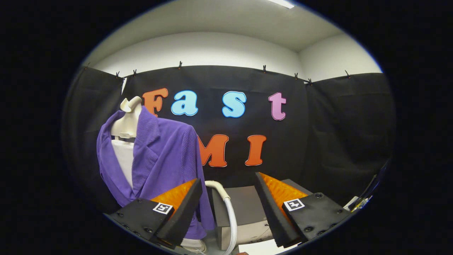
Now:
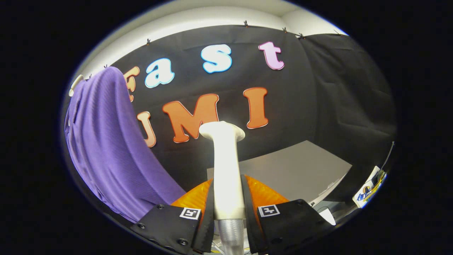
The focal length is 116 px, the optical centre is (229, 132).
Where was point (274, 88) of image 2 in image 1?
[272, 136]
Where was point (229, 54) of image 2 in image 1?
[244, 103]
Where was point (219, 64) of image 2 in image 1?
[235, 111]
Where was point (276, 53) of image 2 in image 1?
[282, 104]
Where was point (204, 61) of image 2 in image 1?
[224, 105]
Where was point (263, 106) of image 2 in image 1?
[261, 150]
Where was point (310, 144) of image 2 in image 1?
[290, 182]
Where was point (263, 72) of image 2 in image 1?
[267, 121]
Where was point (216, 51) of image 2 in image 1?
[234, 98]
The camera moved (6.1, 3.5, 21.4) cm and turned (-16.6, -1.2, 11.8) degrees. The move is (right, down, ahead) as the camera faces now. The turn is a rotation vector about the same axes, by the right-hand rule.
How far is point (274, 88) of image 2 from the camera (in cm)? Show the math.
Match in image 1: (272, 136)
Lens distortion: too large to triangulate
Depth by eye ≈ 73.2 cm
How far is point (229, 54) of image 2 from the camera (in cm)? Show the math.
Match in image 1: (244, 103)
Lens distortion: too large to triangulate
Depth by eye ≈ 60.9 cm
